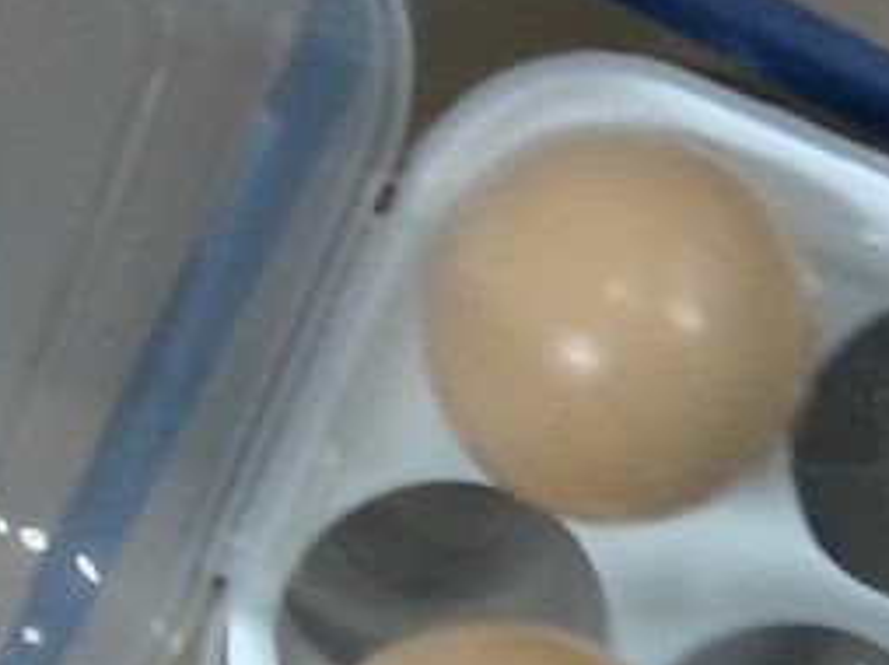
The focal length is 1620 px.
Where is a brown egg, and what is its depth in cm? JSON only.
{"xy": [614, 299], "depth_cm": 16.0}
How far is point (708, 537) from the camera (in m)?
0.19
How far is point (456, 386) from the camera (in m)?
0.17
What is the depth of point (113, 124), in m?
0.21
